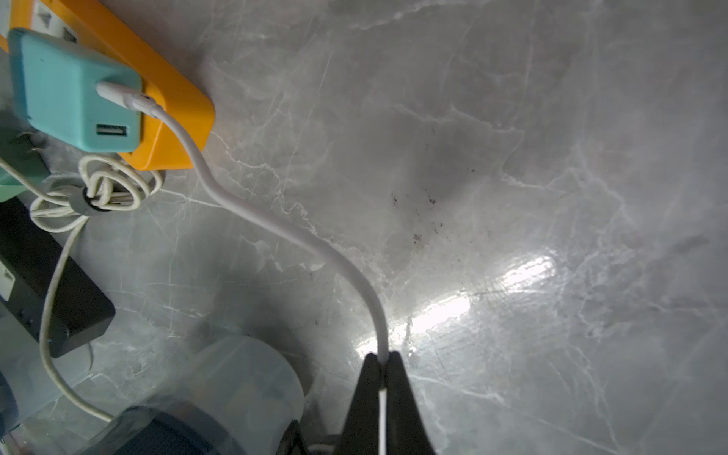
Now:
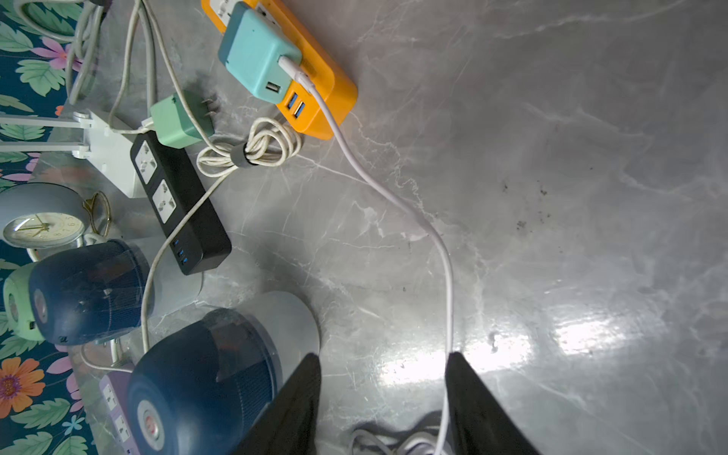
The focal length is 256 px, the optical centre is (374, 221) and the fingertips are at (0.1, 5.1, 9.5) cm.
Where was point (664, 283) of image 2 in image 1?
[552, 276]
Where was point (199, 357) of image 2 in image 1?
out of view
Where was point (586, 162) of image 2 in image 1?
[467, 164]
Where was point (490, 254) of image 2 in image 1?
[393, 273]
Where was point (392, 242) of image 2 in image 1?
[292, 275]
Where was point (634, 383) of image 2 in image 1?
[540, 373]
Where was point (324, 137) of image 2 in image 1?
[185, 167]
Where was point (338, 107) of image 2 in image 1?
[195, 127]
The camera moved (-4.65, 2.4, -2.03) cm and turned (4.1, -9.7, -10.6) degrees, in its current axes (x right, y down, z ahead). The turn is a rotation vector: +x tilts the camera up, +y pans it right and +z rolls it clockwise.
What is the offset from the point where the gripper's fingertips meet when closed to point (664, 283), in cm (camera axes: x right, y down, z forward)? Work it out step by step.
In image 1: (552, 276)
Lens distortion: small
Without the rotation = (552, 276) rotated by (-4.1, 9.7, 10.6) degrees = (613, 347)
Parallax in y = 347 - 283 = 64 px
Pixels from centre = 347 - 221 = 126 px
Depth = (focal length * move down - pixels from centre * move ahead) / parallax = (256 * 2.4 - 126 * (-2.03)) / 64 = (614.4 - (-255.78)) / 64 = 870.18 / 64 = 13.6 cm
Right of the camera ~ 15.5 cm
Down from the camera ~ 3.1 cm
From the fingertips = (right, down, depth) - fingertips = (15.5, 3.1, 13.6) - (0.1, 5.1, 9.5) = (15.4, -2.0, 4.1) cm
Would the fingertips close on that exact spot? no
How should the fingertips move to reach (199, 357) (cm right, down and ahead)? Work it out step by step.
In image 1: out of view, so can't triangulate
Depth by eye ~ 16.0 cm
Right of the camera ~ -11.1 cm
Down from the camera ~ 8.0 cm
From the fingertips = (right, down, depth) - fingertips = (-11.1, 8.0, 16.0) - (0.1, 5.1, 9.5) = (-11.2, 2.9, 6.5) cm
Would the fingertips close on that exact spot? no
